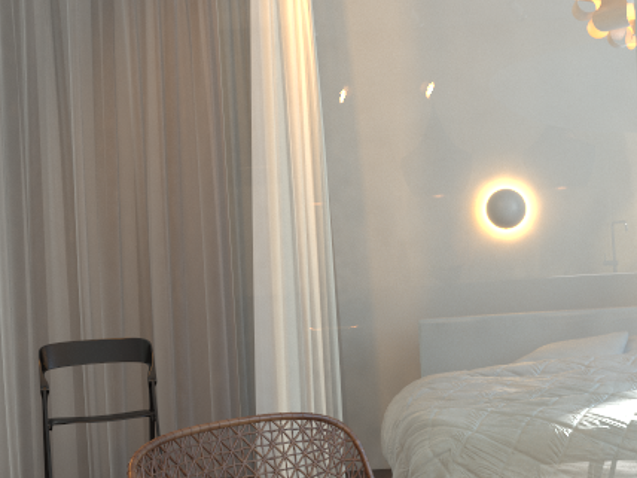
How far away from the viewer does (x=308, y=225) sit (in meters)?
3.44

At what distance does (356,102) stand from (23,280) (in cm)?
348

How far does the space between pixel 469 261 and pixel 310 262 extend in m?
0.41

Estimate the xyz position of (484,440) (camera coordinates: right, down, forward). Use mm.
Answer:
(428, 518, 3381)

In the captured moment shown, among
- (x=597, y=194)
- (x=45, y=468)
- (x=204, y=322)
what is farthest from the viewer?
(x=204, y=322)

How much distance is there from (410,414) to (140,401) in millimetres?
3312

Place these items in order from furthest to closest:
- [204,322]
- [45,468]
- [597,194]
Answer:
[204,322], [45,468], [597,194]

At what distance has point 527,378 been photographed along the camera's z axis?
3.37 m

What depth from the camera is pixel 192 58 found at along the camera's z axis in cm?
647

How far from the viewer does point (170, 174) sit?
21.2ft

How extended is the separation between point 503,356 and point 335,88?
0.82 metres

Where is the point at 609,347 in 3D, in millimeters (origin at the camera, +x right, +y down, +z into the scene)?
(748, 279, 3355)

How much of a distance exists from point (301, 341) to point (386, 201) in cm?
43

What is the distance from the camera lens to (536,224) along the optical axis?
3.38 meters

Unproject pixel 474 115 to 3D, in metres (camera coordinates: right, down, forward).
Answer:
(0.40, -0.32, 3.40)

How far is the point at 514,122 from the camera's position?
3.39 metres

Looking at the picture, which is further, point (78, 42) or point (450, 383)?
point (78, 42)

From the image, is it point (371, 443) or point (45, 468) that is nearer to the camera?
point (371, 443)

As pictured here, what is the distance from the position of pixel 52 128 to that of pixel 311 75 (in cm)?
335

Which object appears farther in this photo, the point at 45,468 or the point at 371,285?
the point at 45,468

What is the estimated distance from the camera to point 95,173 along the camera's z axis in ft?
21.3

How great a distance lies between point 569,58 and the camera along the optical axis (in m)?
3.38

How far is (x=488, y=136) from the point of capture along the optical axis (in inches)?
134
